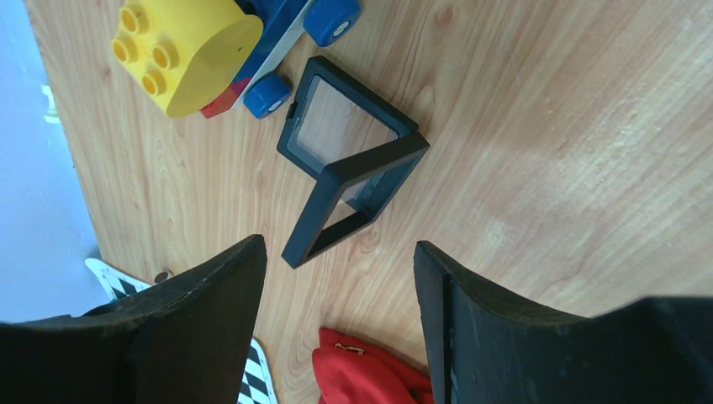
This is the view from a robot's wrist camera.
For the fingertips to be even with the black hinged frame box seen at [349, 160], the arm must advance 2.8 cm.
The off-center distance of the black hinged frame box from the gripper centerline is 0.4 cm to the right.
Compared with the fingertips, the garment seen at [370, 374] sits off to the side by 2.0 cm to the right.
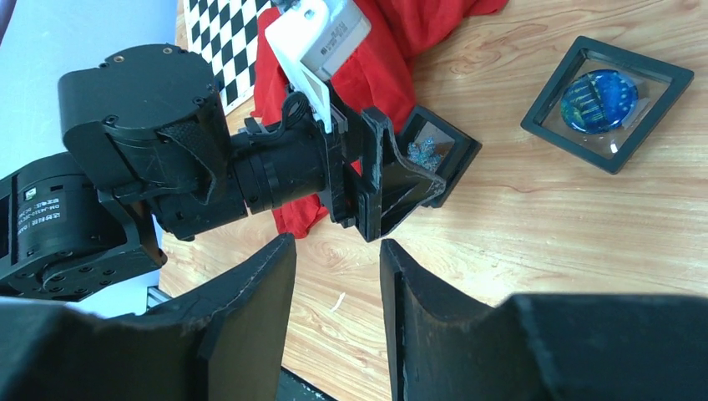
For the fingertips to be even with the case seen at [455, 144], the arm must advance 15.0 cm.
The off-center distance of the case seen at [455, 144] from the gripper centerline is 9.5 cm to the right.
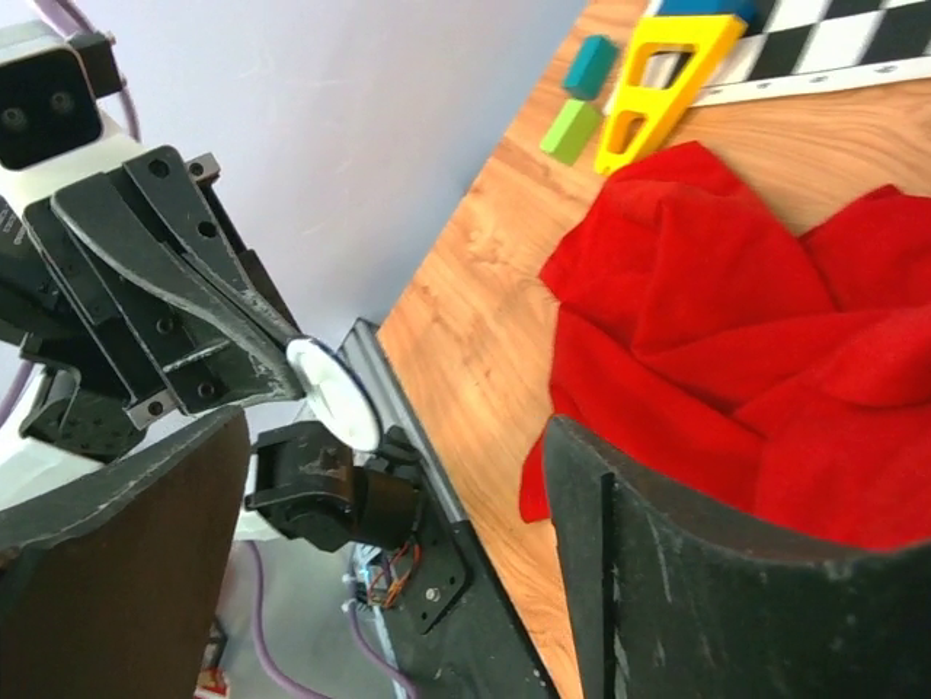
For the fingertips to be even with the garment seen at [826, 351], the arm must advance 10.1 cm.
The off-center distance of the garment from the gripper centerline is 19.6 cm to the right.
